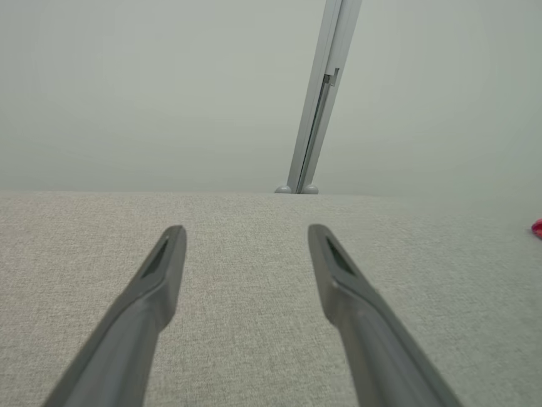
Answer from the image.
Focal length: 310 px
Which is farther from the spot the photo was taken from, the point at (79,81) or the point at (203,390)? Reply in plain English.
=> Depth comparison of the point at (79,81) and the point at (203,390): the farther is the point at (79,81).
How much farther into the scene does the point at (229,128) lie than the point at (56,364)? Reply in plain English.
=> In this image, the point at (229,128) is behind the point at (56,364) by roughly 0.43 metres.
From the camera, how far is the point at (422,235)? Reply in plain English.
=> The range from the camera to the point at (422,235) is 0.35 metres.
